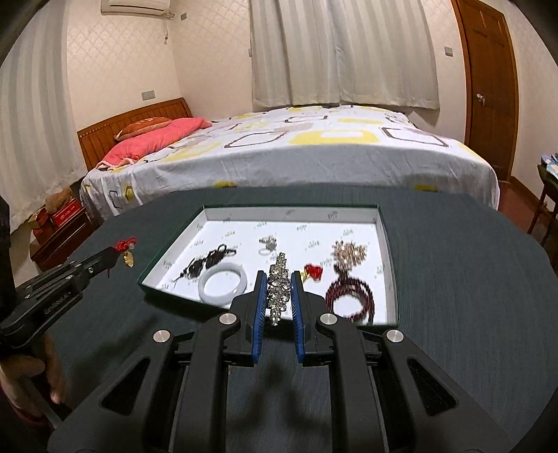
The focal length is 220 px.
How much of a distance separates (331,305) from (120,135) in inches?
70.08

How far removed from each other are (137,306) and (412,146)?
27.14 inches

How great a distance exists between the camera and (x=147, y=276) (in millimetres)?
276

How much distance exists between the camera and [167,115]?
1771mm

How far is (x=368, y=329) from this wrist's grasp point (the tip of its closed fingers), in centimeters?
10.8

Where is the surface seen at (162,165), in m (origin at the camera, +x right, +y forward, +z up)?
(-0.453, 0.728, 0.231)

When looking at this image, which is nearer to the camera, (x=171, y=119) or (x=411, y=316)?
(x=411, y=316)

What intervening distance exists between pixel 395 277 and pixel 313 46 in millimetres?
1919

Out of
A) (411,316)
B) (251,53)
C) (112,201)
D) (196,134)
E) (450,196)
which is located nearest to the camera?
(411,316)

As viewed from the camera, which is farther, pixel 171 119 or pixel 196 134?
pixel 171 119

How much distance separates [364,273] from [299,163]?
38.0cm

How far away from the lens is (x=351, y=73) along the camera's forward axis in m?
1.378

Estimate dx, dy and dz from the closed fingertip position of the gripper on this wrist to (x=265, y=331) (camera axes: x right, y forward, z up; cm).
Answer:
(-1.6, 8.7, -8.1)

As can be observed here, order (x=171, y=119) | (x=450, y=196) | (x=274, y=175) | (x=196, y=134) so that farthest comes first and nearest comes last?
(x=171, y=119) → (x=196, y=134) → (x=274, y=175) → (x=450, y=196)

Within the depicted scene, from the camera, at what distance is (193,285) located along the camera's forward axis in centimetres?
28.5

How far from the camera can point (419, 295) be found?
0.703 ft

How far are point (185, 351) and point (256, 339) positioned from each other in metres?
0.027

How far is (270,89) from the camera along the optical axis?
1665 millimetres

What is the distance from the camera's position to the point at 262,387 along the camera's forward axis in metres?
0.162

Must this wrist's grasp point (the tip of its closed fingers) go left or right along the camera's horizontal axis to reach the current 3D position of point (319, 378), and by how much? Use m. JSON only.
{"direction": "right", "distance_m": 0.038}

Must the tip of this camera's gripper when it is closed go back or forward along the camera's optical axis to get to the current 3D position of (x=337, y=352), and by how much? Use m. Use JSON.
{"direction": "back", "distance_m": 0.069}

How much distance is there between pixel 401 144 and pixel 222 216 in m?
0.480

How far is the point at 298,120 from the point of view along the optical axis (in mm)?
1032

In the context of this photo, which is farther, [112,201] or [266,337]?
[112,201]

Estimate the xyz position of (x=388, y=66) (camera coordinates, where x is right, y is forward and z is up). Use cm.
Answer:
(89.5, 122.7, 129.7)

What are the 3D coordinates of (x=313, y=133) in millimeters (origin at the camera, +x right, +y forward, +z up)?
(115, 673, 307)

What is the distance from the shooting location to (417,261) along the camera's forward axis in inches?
10.19
